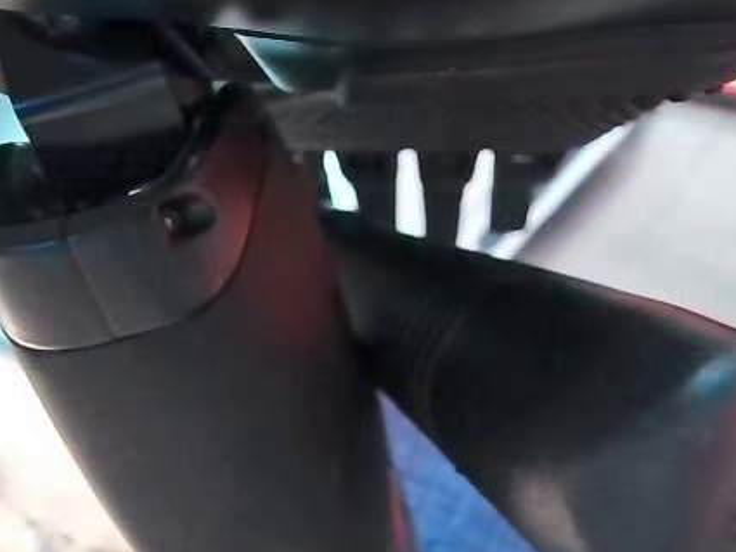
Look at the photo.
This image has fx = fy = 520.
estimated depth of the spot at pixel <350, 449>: 69 mm.
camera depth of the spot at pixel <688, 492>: 51 mm.
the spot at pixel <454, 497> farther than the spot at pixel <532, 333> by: 159 mm.
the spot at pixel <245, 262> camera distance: 57 mm.
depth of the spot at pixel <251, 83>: 65 mm.
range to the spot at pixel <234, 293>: 57 mm.
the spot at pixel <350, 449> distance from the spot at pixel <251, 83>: 48 mm.
